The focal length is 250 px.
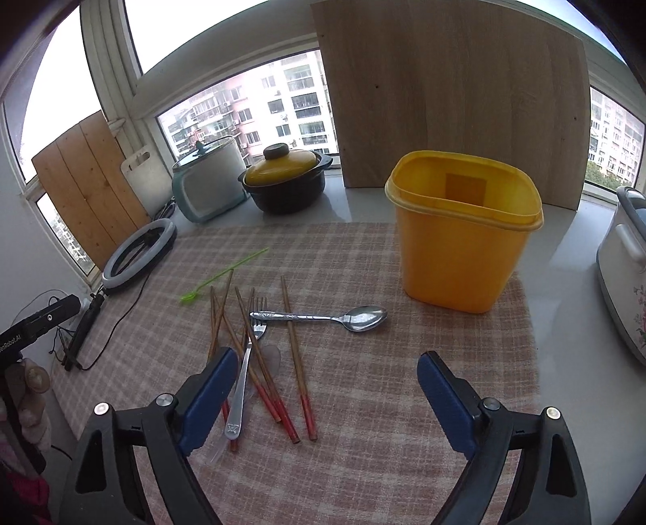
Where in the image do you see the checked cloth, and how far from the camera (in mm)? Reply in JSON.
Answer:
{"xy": [363, 444], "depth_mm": 185}

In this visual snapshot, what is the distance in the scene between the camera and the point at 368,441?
0.19m

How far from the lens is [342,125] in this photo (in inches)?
15.77

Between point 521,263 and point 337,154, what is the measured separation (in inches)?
19.24

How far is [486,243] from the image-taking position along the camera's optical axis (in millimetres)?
165

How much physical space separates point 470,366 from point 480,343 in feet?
0.10

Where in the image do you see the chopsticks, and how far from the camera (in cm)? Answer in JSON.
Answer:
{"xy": [294, 346], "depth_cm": 26.6}

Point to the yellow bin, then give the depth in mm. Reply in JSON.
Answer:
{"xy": [463, 234], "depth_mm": 171}

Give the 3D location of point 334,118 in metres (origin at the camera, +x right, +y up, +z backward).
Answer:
(0.017, 0.303, -0.394)

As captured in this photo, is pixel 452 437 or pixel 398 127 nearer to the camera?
pixel 452 437

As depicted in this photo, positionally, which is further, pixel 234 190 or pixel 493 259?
pixel 234 190

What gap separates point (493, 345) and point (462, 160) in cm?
20.3

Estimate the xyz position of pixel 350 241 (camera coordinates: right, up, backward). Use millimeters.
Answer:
(37, 59, -369)

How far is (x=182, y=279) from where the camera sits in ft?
1.31

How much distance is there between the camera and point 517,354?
197mm

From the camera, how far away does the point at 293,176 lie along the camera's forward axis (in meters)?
0.41

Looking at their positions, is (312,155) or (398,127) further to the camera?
(312,155)

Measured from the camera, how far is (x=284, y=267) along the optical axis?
0.36 m

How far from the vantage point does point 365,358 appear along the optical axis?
0.799 ft

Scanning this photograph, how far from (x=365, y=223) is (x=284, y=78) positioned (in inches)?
16.61
